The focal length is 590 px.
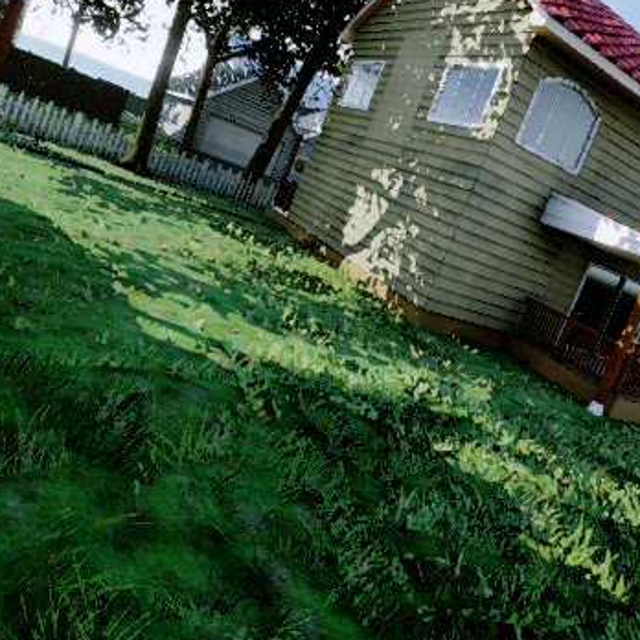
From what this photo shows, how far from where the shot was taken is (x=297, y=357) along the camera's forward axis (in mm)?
7192

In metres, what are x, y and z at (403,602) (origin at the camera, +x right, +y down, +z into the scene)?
(0.54, 1.66, 3.76)

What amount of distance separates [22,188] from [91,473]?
8.20 m

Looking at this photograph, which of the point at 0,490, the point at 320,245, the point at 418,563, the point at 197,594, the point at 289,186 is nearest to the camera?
the point at 197,594

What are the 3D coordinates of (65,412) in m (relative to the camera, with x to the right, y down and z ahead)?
(-1.71, 0.60, 4.48)

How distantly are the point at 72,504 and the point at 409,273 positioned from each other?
9.32 meters

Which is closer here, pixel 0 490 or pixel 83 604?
pixel 83 604

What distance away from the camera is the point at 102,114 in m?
33.1

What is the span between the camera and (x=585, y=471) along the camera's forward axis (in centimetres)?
685

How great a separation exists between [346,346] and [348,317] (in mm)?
1819

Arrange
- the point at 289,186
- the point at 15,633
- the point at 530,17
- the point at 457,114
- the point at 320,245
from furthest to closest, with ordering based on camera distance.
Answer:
the point at 289,186 → the point at 320,245 → the point at 457,114 → the point at 530,17 → the point at 15,633

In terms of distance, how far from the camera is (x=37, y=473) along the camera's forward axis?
3.79 m

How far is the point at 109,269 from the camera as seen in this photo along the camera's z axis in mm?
7977

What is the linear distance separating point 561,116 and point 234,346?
334 inches

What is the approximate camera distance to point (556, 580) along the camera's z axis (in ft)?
14.2

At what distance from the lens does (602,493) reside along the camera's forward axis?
6105 mm

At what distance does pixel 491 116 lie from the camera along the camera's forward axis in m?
10.8

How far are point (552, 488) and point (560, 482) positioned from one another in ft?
1.36

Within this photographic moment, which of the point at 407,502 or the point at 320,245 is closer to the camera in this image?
the point at 407,502

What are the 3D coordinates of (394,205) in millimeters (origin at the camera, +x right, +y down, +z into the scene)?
(1753, -2669, 13135)

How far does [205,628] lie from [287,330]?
5.30 meters

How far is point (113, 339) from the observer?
19.4ft

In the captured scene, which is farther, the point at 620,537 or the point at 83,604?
the point at 620,537
